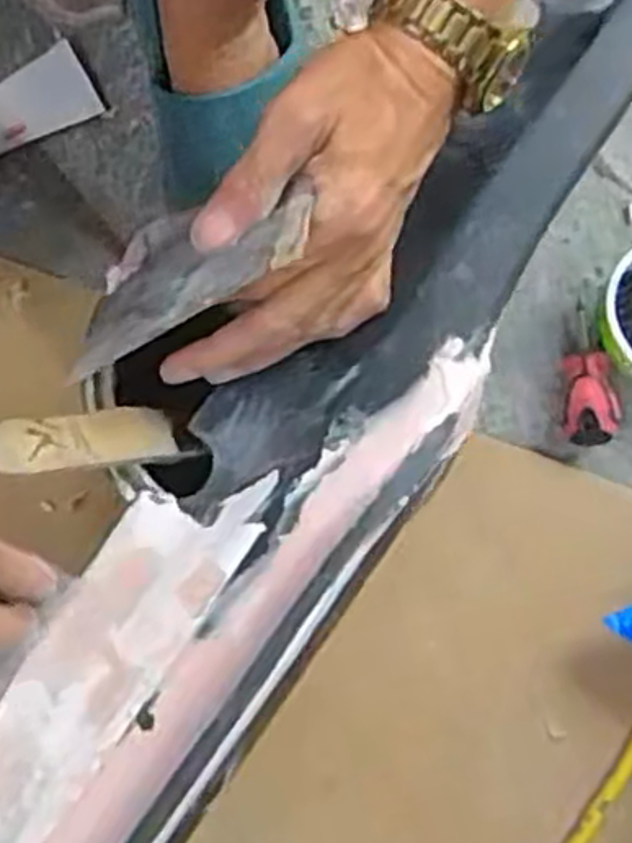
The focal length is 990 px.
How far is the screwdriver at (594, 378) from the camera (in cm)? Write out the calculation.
Edge pixels: (593, 323), (593, 448)
Real size parallel to the image plane ~ 7.8 cm
Size in the image = 448 - 323 = 125 px
Distance from the camera = focal length * real size / size in the image = 990 * 7.8 / 125 = 61.8 cm
